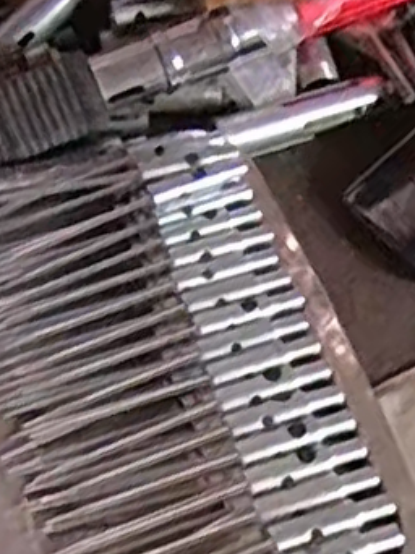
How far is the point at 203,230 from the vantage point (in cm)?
43.9

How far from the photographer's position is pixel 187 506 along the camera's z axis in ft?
1.236

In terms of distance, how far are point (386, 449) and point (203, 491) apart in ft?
0.256

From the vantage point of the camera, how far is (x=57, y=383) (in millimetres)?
412

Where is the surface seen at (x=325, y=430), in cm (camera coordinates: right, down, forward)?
(4.8, 6.3, 38.6)

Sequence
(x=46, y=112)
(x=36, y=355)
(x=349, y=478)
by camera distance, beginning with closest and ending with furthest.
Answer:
(x=349, y=478)
(x=36, y=355)
(x=46, y=112)

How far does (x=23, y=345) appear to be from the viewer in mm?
424

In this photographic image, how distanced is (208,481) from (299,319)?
84 mm

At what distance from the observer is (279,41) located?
0.487 metres

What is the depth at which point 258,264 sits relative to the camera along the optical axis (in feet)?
1.421

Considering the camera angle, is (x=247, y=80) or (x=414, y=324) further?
(x=247, y=80)

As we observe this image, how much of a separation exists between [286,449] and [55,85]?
22.2cm

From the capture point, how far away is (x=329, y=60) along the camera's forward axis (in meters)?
0.524

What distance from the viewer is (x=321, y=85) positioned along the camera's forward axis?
515 mm

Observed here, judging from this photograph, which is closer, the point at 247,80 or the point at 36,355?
the point at 36,355

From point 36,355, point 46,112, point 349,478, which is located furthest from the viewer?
point 46,112

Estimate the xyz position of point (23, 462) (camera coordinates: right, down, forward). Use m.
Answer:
(-0.079, 0.079, 0.396)

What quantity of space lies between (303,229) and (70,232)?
0.122 metres

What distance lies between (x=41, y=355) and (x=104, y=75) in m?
0.154

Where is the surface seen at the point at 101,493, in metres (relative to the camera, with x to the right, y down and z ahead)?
(-0.044, 0.089, 0.386)

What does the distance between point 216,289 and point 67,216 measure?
8.6 cm

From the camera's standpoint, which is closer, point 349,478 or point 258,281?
point 349,478

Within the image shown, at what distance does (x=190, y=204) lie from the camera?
17.42 inches
